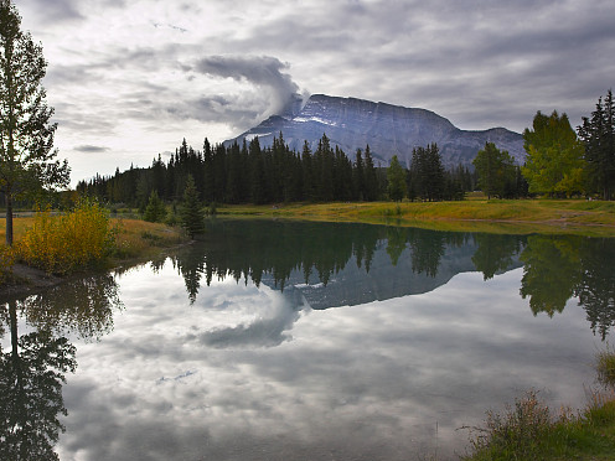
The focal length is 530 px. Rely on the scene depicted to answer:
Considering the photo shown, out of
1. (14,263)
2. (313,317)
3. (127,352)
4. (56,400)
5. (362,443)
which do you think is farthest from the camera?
(14,263)

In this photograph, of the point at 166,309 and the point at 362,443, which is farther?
the point at 166,309

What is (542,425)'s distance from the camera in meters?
9.27

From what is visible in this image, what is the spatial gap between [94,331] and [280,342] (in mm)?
6617

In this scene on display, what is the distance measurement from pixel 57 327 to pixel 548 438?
1593cm

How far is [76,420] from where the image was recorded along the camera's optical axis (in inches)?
423

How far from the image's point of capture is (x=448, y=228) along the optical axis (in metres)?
74.1

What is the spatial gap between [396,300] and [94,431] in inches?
697

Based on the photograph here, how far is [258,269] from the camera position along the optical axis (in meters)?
35.9

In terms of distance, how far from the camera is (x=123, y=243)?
39956 mm

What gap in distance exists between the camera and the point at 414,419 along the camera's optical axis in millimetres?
11270

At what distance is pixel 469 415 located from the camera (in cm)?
1153

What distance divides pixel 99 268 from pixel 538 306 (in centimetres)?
2445

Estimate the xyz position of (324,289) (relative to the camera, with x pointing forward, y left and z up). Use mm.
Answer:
(28880, -803, -3190)

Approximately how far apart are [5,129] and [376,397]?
2721 centimetres

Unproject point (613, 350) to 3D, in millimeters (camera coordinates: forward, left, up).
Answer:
(16548, -8733, -3474)

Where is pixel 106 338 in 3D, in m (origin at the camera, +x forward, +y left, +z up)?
(17.08, 6.77, -3.65)

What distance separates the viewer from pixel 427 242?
183 feet

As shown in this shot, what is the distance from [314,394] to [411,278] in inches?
833

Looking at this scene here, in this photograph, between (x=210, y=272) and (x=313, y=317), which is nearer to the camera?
(x=313, y=317)

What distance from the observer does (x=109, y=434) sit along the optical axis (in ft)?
33.3

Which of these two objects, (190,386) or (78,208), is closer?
(190,386)

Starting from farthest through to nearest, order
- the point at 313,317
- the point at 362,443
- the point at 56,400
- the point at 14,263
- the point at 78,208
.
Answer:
the point at 78,208
the point at 14,263
the point at 313,317
the point at 56,400
the point at 362,443
